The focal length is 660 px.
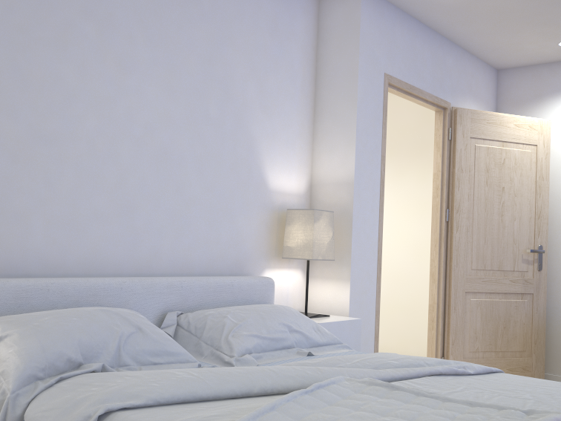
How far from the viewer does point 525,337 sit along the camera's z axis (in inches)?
191

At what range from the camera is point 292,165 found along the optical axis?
3.79 meters

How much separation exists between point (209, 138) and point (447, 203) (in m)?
2.12

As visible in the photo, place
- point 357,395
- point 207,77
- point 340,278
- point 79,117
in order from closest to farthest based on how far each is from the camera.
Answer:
point 357,395 < point 79,117 < point 207,77 < point 340,278

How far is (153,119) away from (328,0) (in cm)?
155

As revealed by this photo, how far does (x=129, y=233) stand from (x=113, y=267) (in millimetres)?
169

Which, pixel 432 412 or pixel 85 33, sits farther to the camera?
pixel 85 33

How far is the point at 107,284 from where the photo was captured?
259cm

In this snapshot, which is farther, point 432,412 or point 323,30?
point 323,30

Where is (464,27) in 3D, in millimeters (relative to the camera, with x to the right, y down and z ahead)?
(1232, -1230, 4453)

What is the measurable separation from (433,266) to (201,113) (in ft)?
7.34

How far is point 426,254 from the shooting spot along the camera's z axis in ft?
18.8

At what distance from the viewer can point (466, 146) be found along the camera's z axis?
15.5ft

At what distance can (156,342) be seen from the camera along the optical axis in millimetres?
2328

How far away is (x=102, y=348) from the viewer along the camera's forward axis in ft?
7.09

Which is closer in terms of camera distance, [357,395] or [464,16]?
[357,395]

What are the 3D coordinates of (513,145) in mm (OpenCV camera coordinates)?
(1711, -475, 4882)

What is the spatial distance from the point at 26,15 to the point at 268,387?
166 cm

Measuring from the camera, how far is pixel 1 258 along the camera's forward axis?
2.42 m

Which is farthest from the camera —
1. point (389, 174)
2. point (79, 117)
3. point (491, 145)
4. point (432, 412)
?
point (389, 174)

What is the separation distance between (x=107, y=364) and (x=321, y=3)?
2.68 metres

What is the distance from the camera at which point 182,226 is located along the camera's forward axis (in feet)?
10.2

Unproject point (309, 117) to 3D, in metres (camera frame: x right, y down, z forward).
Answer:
(0.17, -0.55, 3.92)
